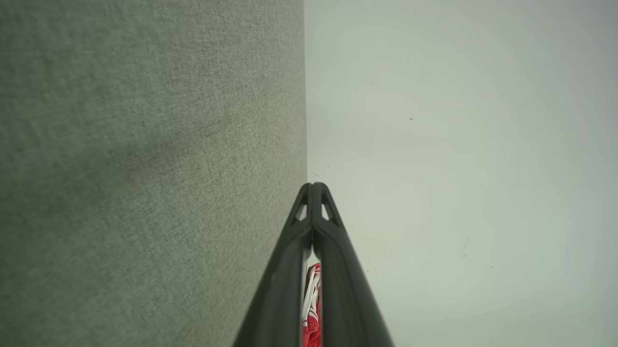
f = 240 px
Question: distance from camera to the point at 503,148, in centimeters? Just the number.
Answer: 37.2

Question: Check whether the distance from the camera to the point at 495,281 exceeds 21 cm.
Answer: Yes.

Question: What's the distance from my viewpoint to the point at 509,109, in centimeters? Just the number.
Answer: 36.1

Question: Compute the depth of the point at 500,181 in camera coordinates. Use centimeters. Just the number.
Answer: 38.6

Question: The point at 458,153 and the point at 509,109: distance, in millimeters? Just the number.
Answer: 100

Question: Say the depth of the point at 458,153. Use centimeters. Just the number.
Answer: 39.4

